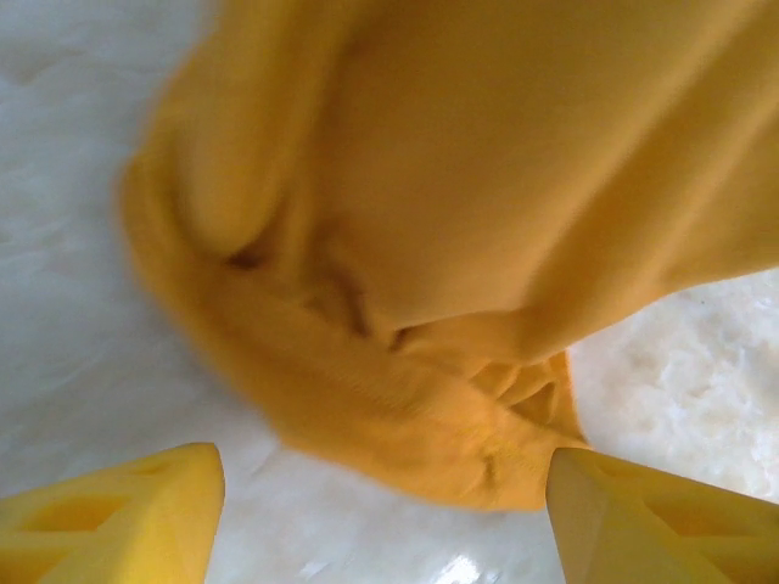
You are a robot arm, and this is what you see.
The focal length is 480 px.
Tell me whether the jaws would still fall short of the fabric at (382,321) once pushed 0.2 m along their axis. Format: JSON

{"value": false}

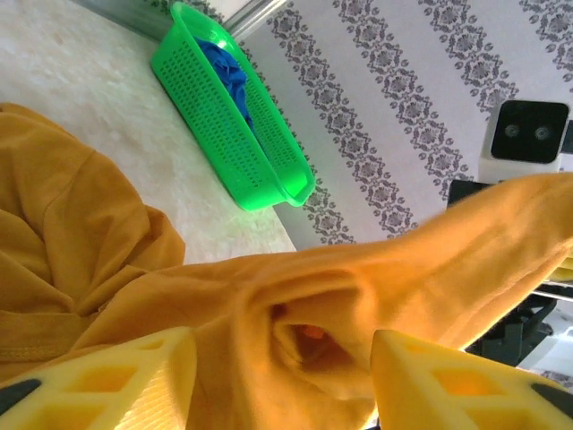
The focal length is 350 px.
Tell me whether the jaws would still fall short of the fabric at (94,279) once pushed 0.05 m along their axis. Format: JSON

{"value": true}

